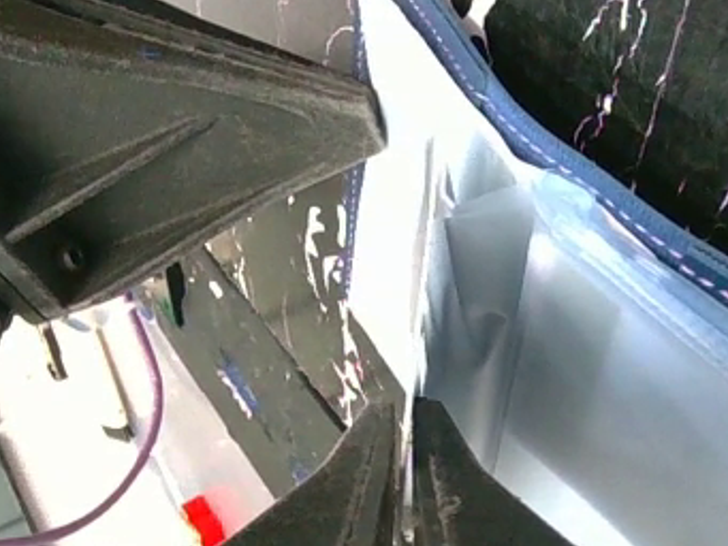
- pixel (x=11, y=73) z distance from camera (inches): 6.3
- farther one between pixel (x=22, y=455) and pixel (x=229, y=519): pixel (x=22, y=455)
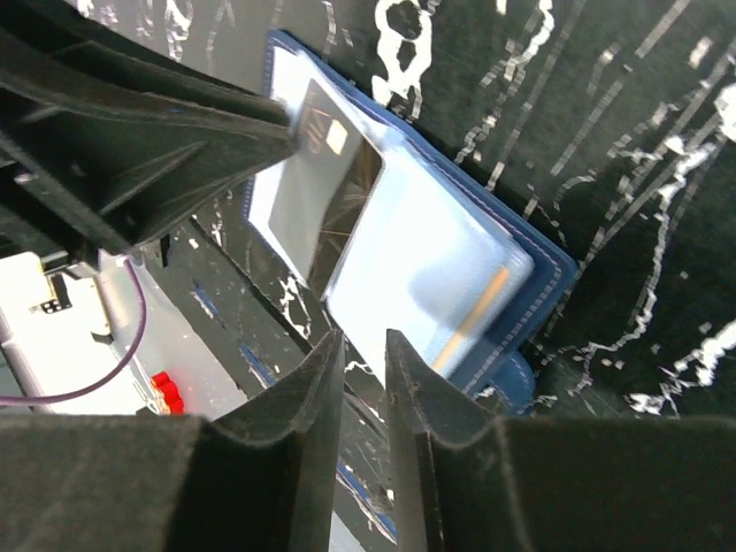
- pixel (x=508, y=224) z distance from camera (inches): 5.4
- farther one between pixel (x=380, y=162) and pixel (x=673, y=391): pixel (x=380, y=162)
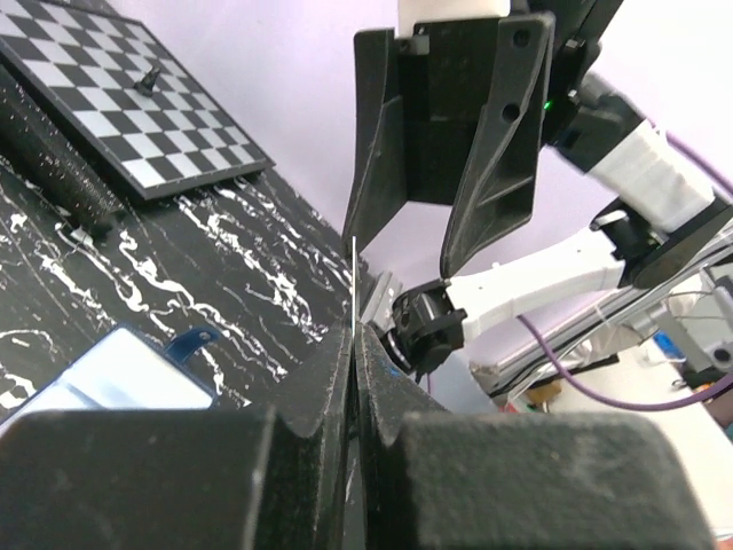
- pixel (x=62, y=180) z distance from camera (inches): 15.2
- farther one between pixel (x=708, y=86) and pixel (x=436, y=77): pixel (x=708, y=86)
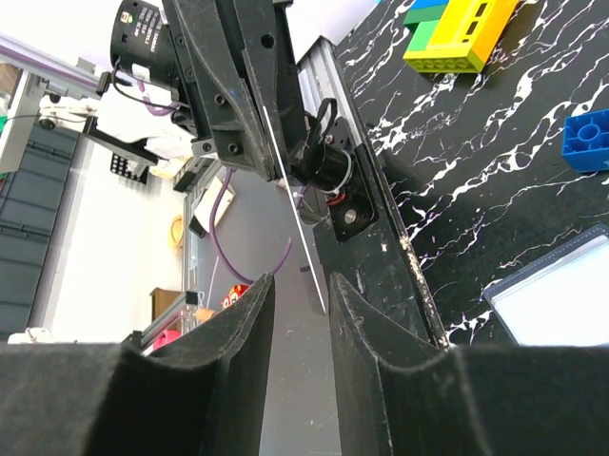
- pixel (x=26, y=433) z distance from camera (inches): 1.2
- farther one between pixel (x=319, y=16) and pixel (x=194, y=181): pixel (x=194, y=181)
